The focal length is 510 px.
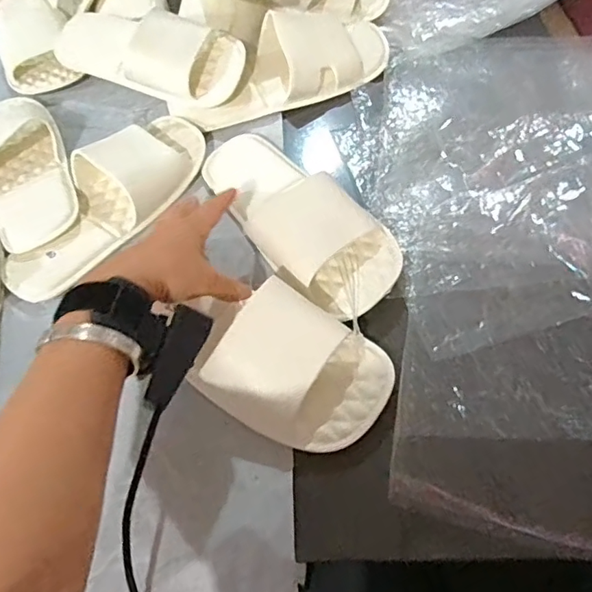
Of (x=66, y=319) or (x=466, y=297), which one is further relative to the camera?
(x=466, y=297)

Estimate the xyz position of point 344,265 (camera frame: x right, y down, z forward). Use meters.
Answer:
(0.045, -0.029, 0.462)

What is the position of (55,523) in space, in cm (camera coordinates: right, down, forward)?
(-11.1, 10.5, 25.5)

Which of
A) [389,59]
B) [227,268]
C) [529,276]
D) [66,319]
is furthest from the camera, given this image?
[389,59]

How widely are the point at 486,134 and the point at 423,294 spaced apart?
19.5 cm

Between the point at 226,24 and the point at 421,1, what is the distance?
257mm

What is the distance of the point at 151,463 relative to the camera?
1.358ft

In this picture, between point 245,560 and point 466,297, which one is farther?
point 466,297

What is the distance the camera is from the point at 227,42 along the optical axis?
59.3 centimetres

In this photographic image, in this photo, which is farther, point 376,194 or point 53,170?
point 53,170

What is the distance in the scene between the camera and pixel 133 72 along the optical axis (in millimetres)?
572

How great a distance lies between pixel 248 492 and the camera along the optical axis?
40.0 centimetres

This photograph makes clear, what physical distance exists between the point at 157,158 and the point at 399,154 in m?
0.254

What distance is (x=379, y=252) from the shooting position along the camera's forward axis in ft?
1.513

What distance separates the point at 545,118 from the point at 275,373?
1.192 ft

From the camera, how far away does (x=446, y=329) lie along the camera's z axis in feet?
1.418

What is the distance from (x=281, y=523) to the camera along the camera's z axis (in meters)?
0.389

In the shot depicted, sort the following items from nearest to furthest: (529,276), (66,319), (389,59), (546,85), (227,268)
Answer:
(66,319) → (529,276) → (227,268) → (546,85) → (389,59)

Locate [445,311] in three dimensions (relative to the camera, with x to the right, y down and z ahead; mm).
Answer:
(131, 13, 439)

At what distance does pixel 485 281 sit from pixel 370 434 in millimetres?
168

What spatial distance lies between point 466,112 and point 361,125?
0.381ft

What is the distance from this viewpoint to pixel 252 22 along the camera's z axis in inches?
25.40

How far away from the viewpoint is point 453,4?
1.988ft
